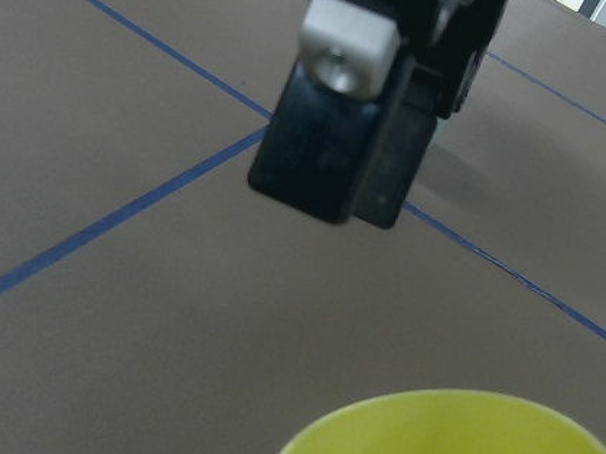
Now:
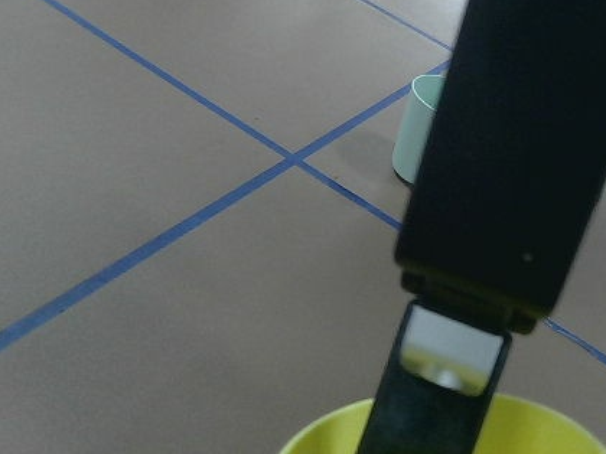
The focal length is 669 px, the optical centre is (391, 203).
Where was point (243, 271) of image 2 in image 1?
[230, 227]
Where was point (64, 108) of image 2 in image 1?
[53, 69]
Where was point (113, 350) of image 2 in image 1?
[106, 297]
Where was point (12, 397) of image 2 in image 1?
[10, 337]
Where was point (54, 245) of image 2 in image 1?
[47, 199]
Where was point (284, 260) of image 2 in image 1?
[271, 217]
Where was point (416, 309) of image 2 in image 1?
moved
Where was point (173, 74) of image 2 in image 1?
[161, 38]
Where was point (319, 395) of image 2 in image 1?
[304, 343]
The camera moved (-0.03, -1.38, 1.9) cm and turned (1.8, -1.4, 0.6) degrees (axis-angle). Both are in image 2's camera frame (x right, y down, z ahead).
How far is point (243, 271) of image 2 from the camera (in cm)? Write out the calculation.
Same point in image 1: (230, 227)
Lens distortion: small
Without the rotation = (230, 227) rotated by (-1.8, 1.4, -0.6) degrees = (247, 249)
Parallax in y = 249 - 271 = -22 px
Pixels from centre = 249 - 203 = 46 px
Depth = (focal length · move down - pixels from centre · move ahead) / parallax = (669 · (-1.38) - 46 · 1.9) / (-22) = (-923.22 - 87.4) / (-22) = -1010.62 / (-22) = 45.9 cm
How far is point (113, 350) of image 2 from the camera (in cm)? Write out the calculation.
Same point in image 1: (106, 297)
Lens distortion: small
Without the rotation = (106, 297) rotated by (-1.8, 1.4, -0.6) degrees = (125, 320)
Parallax in y = 320 - 350 = -30 px
Pixels from centre = 320 - 203 = 117 px
Depth = (focal length · move down - pixels from centre · move ahead) / parallax = (669 · (-1.38) - 117 · 1.9) / (-30) = (-923.22 - 222.3) / (-30) = -1145.52 / (-30) = 38.2 cm
